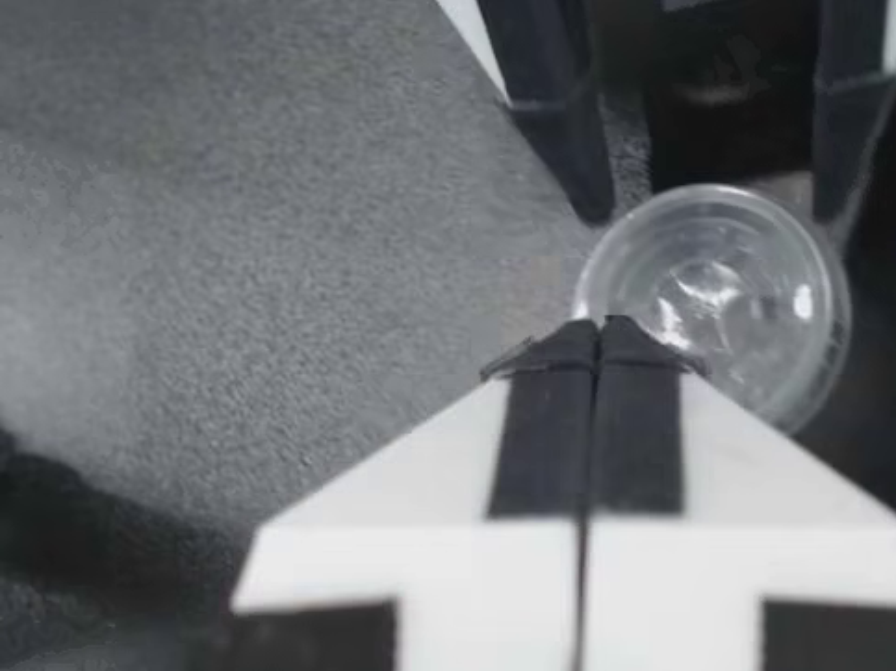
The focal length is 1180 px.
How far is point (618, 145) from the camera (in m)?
0.246
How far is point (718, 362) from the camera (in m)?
0.195
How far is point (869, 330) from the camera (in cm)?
21.7
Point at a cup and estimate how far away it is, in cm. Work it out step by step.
Position in the image: (729, 308)
Opposite edges: (613, 226), (844, 352)
Size in the image = sqrt((844 - 613)**2 + (352 - 226)**2) = 263 px
Actual size ~ 4.5 cm
Distance from the camera = focal length * actual size / size in the image = 1180 * 4.5 / 263 = 20.2 cm
